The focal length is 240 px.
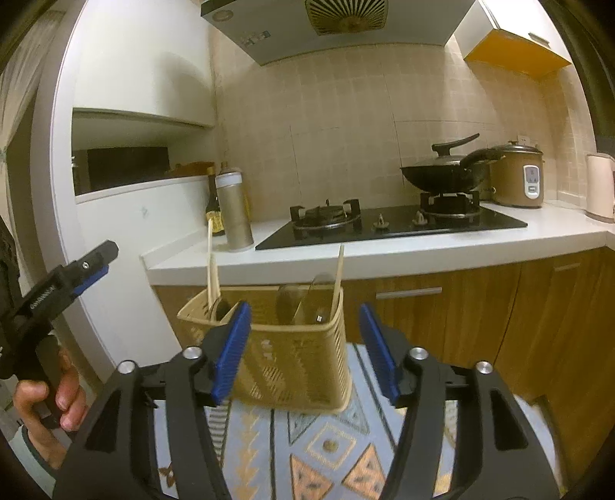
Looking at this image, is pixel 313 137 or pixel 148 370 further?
pixel 313 137

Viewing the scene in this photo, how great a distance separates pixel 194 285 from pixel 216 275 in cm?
31.1

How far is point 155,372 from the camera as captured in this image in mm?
67

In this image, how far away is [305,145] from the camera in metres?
0.944

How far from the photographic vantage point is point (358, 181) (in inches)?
37.28

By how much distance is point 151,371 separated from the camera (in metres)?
0.067

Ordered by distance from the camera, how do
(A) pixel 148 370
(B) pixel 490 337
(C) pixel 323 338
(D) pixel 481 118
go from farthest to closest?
(D) pixel 481 118, (B) pixel 490 337, (C) pixel 323 338, (A) pixel 148 370

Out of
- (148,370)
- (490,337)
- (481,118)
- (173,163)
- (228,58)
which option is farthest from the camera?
(173,163)

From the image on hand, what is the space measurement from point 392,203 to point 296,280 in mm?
655

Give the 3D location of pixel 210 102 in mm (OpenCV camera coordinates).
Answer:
(-462, -721, 915)

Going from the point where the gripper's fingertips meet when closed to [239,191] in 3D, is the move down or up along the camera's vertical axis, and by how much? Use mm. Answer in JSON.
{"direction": "up", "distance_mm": 186}

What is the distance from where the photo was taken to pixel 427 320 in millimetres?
467

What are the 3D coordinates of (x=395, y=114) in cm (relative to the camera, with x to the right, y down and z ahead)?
(37.3, -57.1, 81.8)

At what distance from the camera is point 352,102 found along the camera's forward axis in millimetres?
841

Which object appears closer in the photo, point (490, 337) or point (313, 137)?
point (490, 337)

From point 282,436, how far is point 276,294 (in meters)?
0.177

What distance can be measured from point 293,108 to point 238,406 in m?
1.047

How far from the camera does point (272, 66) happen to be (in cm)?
84.2

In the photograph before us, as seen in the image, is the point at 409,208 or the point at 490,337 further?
the point at 409,208

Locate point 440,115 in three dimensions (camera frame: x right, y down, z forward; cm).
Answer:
(57.3, -57.9, 76.8)

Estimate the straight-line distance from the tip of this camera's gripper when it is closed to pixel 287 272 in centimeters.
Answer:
35.2

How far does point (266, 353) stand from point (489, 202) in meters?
0.999

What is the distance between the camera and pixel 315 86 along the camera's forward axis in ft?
2.776

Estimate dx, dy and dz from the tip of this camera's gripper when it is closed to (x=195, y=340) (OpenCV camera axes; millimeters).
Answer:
(-134, 71, 117)

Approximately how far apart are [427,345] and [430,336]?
0.097 feet

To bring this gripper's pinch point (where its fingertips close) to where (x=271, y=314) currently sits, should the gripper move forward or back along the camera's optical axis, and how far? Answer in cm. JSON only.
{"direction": "forward", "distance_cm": 15.5}

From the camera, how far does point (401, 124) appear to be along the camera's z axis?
2.718 feet
